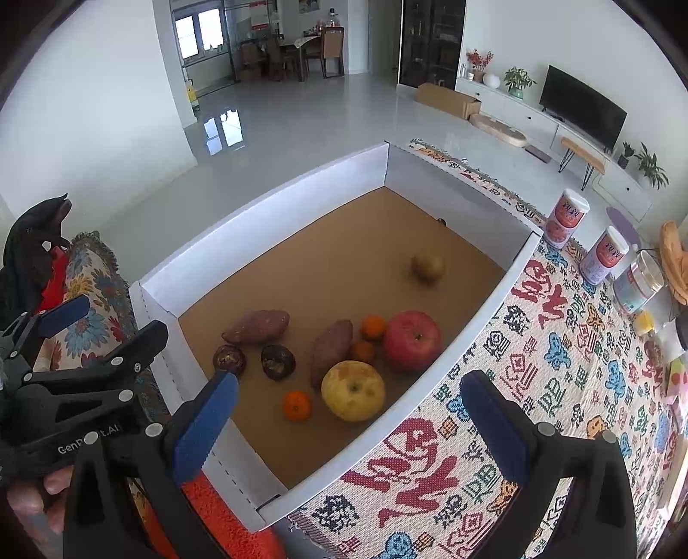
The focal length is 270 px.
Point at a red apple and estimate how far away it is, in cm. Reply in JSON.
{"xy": [412, 341], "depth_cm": 26.5}
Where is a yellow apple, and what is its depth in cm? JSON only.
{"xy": [354, 390], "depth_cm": 24.1}
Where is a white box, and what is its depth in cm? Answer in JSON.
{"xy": [275, 207], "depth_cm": 34.5}
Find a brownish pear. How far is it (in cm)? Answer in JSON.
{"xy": [428, 267], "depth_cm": 34.1}
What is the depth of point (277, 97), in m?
2.471
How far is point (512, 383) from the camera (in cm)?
29.0
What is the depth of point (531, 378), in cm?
29.1
